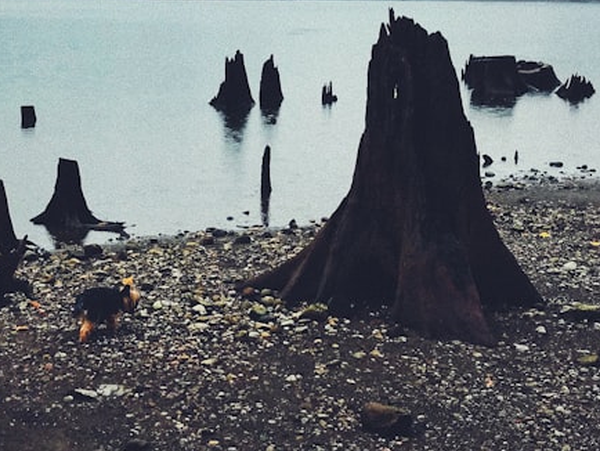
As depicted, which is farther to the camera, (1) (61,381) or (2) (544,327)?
(2) (544,327)

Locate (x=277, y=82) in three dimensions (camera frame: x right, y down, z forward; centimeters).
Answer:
(-136, -826, 5229)

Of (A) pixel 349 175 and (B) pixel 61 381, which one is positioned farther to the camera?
(A) pixel 349 175

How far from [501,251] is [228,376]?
5.17 meters

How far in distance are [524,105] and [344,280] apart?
4349cm

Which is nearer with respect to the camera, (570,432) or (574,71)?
(570,432)

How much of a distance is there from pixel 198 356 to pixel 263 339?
1.08 m

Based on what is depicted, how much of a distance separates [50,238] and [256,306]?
9822mm

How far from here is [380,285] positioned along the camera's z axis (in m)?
14.5

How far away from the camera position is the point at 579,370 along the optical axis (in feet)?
40.4

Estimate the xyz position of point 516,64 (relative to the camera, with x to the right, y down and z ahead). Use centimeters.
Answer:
(1379, -1044, 6030)

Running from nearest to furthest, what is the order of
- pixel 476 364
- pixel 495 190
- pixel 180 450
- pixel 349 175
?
pixel 180 450 → pixel 476 364 → pixel 495 190 → pixel 349 175

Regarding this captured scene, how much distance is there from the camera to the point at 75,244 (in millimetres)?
21876

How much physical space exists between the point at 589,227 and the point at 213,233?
27.8 feet

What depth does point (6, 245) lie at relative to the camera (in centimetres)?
1873

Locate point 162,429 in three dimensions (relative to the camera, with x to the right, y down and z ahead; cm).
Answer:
(-157, 230, 1032)

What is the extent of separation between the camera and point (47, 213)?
76.8 ft

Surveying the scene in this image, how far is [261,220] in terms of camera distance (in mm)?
25248

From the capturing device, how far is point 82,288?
1563 centimetres

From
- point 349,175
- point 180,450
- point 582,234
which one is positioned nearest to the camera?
point 180,450

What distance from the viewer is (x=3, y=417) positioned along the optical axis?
1044 centimetres

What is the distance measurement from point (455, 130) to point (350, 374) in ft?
14.3

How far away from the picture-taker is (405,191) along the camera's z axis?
46.0ft
